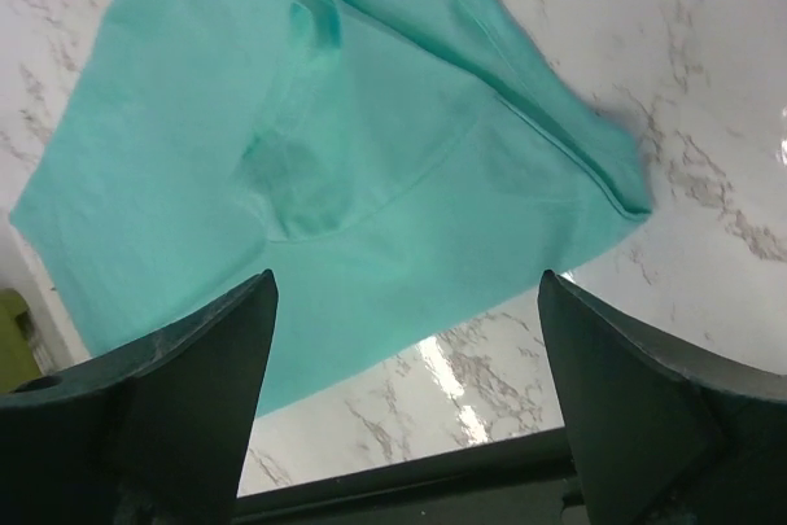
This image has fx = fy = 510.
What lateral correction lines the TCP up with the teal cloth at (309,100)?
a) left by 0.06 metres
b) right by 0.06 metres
a)
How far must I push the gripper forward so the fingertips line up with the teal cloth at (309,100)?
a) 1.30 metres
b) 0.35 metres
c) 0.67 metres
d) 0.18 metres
d)
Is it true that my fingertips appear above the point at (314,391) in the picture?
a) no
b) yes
b)
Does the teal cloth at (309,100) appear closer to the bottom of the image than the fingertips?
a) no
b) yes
a)
